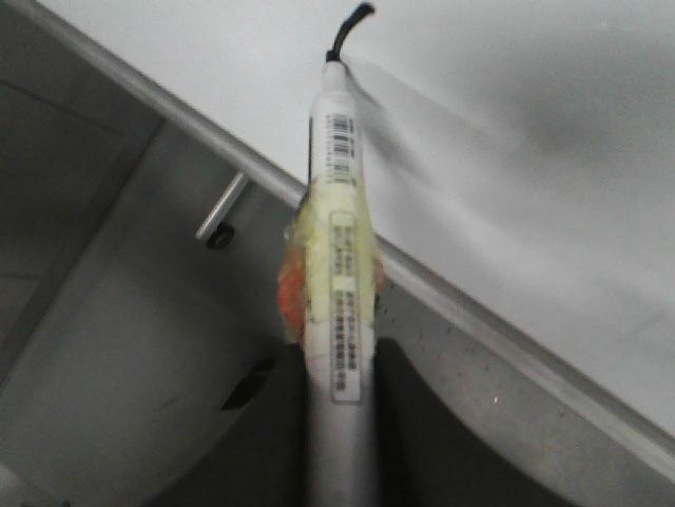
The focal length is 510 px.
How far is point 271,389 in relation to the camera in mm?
92

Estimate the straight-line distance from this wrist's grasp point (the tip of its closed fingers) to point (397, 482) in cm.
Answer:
3.5

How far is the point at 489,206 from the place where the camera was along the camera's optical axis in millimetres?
152

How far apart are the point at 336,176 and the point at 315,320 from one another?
37 millimetres

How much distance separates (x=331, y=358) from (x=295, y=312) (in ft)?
0.084

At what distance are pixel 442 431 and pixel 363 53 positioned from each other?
0.361 ft

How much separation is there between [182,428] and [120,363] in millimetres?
233

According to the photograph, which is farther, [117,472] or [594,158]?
[117,472]

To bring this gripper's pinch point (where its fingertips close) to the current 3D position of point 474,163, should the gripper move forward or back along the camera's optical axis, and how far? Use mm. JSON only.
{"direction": "forward", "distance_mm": 28}

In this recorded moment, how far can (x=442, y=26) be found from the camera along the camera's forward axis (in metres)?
0.129

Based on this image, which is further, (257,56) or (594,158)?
(257,56)

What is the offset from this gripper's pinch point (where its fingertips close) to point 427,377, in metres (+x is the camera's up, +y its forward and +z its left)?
(-0.232, 0.893, -0.167)

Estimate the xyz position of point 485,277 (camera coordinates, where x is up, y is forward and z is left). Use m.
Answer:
(-0.012, 0.179, -0.050)

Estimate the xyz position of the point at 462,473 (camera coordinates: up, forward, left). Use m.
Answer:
(-0.030, 0.068, -0.016)

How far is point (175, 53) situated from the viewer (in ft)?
0.733

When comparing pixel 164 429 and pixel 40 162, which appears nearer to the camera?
pixel 40 162

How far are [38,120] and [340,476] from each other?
45.61 inches

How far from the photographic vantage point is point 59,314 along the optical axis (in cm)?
135.2

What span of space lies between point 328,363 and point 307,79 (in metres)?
0.108

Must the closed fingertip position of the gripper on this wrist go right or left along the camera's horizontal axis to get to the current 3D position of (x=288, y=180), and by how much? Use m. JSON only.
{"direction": "left", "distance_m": 0.025}

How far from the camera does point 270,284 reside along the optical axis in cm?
115.8

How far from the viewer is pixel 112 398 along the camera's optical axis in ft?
4.147

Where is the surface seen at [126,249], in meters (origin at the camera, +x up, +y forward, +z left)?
(-0.019, 1.306, 0.543)

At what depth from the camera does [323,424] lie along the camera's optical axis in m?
0.092

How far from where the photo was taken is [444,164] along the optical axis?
154mm

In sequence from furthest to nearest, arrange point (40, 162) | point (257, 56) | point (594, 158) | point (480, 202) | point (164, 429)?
point (164, 429), point (40, 162), point (257, 56), point (480, 202), point (594, 158)

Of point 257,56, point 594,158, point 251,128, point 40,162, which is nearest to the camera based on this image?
point 594,158
